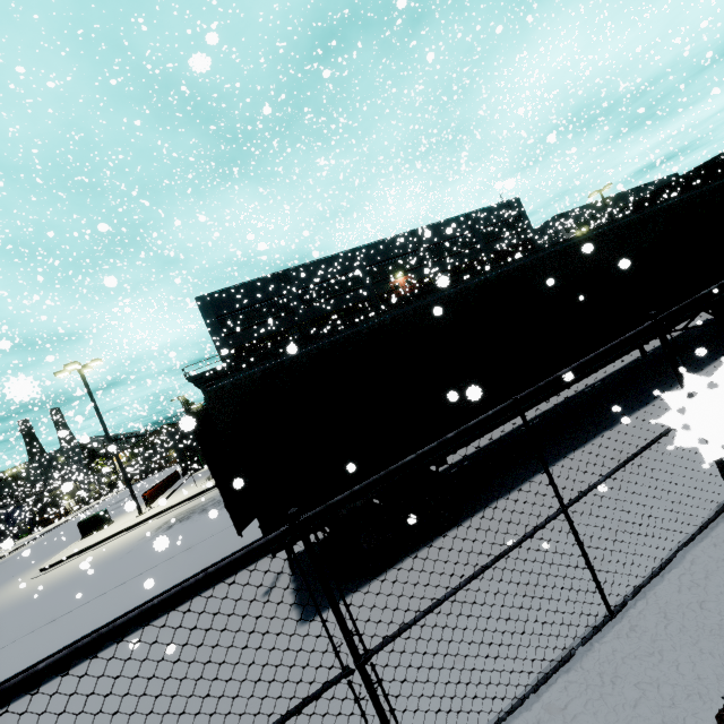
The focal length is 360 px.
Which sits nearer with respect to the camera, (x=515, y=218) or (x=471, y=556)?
(x=471, y=556)

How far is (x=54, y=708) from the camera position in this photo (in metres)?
6.23

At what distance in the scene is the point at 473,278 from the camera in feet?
23.7

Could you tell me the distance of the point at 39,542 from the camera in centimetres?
3806

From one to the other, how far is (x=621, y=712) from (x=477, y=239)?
4634cm

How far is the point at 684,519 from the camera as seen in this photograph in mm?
3877

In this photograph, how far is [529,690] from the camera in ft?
9.20

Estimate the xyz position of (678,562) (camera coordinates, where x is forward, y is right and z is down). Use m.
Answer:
(3.35, 2.93, 1.86)

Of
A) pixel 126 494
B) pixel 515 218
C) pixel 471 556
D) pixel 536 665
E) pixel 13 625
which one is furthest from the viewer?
pixel 126 494

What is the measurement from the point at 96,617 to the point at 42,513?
8036 centimetres

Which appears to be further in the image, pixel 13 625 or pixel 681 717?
pixel 13 625

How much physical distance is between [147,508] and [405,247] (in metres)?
34.1

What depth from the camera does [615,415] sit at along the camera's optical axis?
8031mm

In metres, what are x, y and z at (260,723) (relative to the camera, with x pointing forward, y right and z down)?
(4.11, -1.15, 4.11)

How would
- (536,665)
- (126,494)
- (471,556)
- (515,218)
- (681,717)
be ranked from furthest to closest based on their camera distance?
(126,494), (515,218), (471,556), (536,665), (681,717)

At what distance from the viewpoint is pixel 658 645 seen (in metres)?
2.67

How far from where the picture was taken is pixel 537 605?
3.61 m

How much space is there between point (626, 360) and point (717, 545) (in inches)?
405

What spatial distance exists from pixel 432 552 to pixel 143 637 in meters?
6.35

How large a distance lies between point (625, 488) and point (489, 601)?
2.66 metres

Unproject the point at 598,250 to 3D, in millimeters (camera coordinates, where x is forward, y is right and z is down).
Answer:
(8148, 5335, -2508)

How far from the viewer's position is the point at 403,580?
5.53 metres

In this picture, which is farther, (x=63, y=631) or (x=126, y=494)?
(x=126, y=494)
